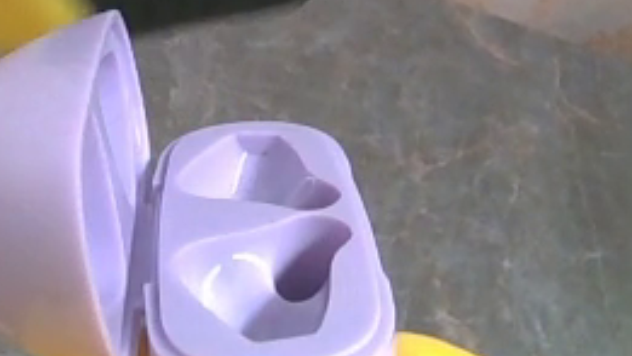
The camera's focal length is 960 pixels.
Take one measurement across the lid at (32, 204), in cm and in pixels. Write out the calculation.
Actual size ≈ 2.6 cm
Opposite edges: (25, 350), (41, 40)
Size in pixels = √((41 - 25)² + (350 - 40)²) = 310 px
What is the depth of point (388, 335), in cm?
7.2
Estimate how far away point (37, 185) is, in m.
0.068
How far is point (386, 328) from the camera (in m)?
0.072
